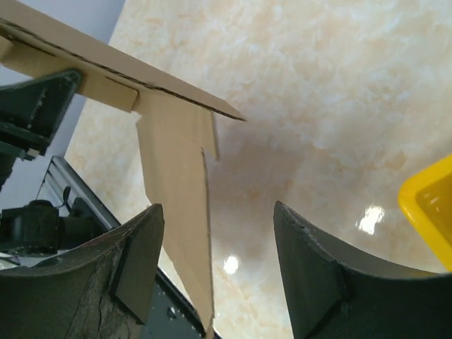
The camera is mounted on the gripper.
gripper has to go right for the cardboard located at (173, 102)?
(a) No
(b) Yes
a
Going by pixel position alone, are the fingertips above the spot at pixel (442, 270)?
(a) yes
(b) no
a
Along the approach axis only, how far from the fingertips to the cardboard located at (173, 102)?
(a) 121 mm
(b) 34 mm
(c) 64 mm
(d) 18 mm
a
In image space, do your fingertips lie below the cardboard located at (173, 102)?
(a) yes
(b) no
a
